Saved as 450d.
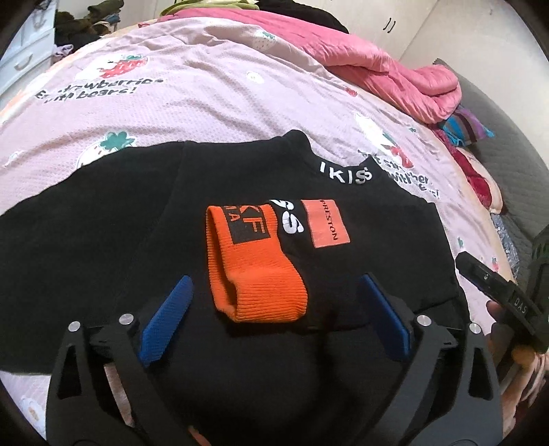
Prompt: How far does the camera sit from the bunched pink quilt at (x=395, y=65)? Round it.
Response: Approx. 0.69 m

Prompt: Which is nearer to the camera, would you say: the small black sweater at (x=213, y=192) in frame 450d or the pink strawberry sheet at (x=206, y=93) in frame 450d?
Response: The small black sweater

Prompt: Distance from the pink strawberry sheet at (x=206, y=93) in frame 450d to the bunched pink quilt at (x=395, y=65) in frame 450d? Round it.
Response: Approx. 0.99 m

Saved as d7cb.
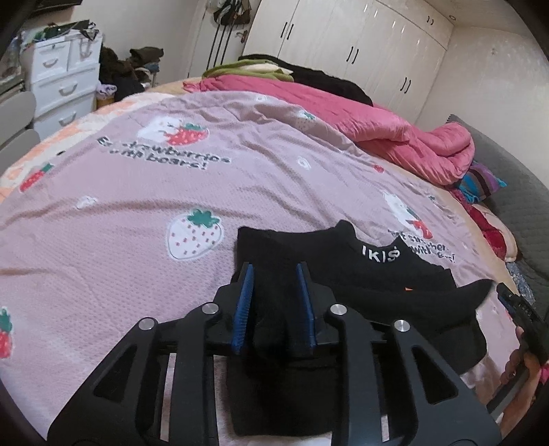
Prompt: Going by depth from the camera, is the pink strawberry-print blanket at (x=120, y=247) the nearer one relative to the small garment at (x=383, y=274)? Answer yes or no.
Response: Yes

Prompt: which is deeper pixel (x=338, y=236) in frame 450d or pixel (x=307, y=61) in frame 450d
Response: Pixel (x=307, y=61) in frame 450d

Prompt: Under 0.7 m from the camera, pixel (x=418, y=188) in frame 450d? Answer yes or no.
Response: Yes

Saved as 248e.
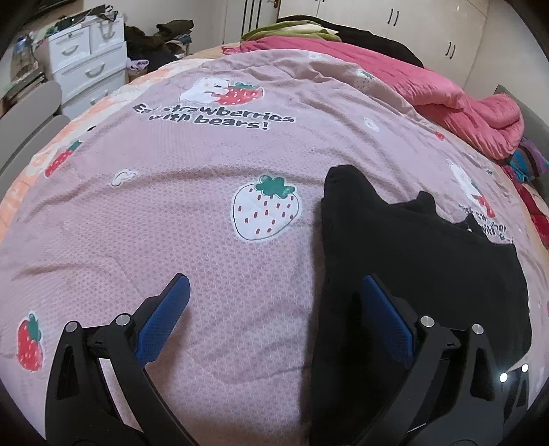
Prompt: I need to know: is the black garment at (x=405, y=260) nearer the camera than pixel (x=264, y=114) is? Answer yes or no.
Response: Yes

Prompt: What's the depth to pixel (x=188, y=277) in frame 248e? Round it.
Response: Approx. 0.14 m

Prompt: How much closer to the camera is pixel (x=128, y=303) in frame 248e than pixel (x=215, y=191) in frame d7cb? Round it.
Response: 0.16 m

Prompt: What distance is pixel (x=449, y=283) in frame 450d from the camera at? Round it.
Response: Approx. 0.21 m

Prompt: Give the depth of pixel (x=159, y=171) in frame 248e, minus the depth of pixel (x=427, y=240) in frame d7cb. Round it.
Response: -0.21 m

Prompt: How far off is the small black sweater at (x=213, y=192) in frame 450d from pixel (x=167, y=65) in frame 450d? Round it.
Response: Approx. 0.29 m

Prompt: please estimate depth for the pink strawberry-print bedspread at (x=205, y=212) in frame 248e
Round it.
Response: Approx. 0.17 m

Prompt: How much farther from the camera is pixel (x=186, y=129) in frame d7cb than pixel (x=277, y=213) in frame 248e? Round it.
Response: 0.21 m

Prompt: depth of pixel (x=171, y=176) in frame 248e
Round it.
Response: Approx. 0.18 m

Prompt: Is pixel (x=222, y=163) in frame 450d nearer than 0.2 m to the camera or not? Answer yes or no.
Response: Yes

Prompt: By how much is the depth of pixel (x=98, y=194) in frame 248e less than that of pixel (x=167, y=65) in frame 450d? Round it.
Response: 0.09 m

